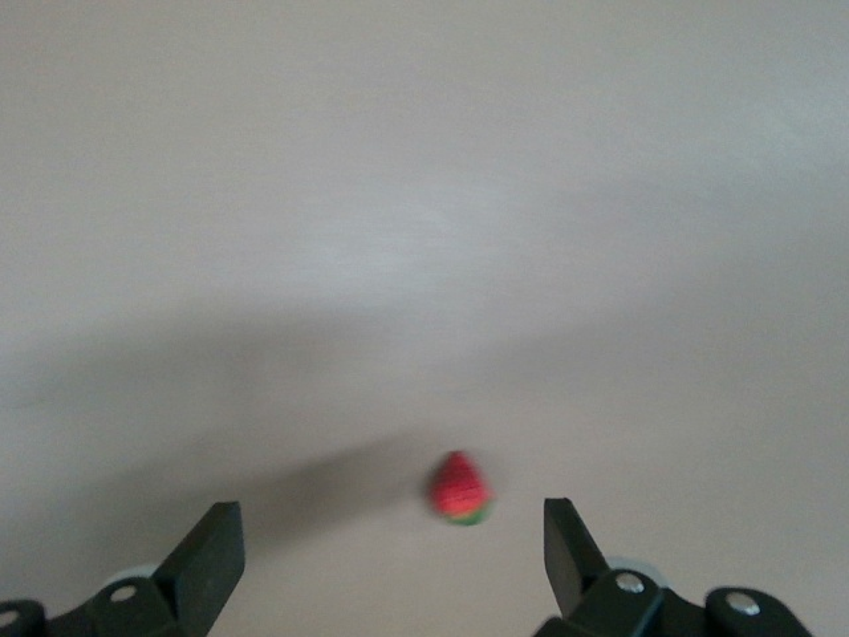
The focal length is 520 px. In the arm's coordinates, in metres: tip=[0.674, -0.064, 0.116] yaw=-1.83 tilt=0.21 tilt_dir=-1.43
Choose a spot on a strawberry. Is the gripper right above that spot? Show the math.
Strawberry: pixel (460, 496)
Going straight down, the gripper lands at: (364, 424)
Error right in the image ≈ 0.050 m
Error up in the image ≈ -0.039 m
Image right, in the arm's axes = (cos(yaw), sin(yaw)) = (cos(-1.83), sin(-1.83)) = (-0.256, -0.967)
Image up, in the arm's axes = (-sin(yaw), cos(yaw)) = (0.967, -0.256)
Move = error right · image right + error up · image up = 0.050 · (-0.256, -0.967) + (-0.039) · (0.967, -0.256) = (-0.051, -0.038) m
Target = tip + move = (0.674, -0.064) + (-0.051, -0.038) = (0.623, -0.102) m
Length of the move = √((-0.051)² + (-0.038)²) = 0.064 m
Lined up (within 0.02 m)? 0.064 ≥ 0.02, so no
